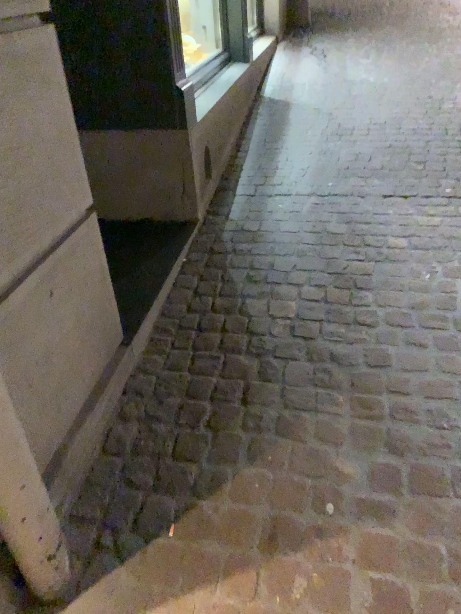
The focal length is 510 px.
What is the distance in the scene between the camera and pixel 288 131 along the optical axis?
3.62m

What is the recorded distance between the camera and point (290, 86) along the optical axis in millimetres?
4516

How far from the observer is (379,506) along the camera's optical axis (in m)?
1.30

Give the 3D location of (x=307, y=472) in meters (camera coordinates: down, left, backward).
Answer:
(0.47, -0.21, -1.39)

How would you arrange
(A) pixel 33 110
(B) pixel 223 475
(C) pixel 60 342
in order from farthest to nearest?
(B) pixel 223 475, (C) pixel 60 342, (A) pixel 33 110

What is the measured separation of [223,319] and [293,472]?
722 millimetres

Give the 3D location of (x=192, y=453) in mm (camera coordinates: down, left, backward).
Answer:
(441, 108, -1467)

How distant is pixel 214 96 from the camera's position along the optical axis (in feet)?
10.7

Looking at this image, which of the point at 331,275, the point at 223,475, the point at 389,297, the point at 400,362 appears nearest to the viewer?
the point at 223,475

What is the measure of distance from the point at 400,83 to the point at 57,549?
4.48 metres

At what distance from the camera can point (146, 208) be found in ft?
8.44

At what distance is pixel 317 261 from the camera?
225cm

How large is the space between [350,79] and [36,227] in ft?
13.7

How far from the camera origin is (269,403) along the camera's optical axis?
160 centimetres

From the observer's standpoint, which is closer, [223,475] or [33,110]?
[33,110]

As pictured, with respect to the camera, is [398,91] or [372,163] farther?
[398,91]

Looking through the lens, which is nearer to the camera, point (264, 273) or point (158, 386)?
point (158, 386)

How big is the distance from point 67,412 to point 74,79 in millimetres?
1641

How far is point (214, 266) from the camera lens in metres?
2.30

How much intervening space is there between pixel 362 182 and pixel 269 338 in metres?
1.44

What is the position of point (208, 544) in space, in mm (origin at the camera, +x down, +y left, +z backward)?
(598, 50, -1247)

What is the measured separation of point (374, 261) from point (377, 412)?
87 cm

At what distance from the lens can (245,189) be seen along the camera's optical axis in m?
2.94
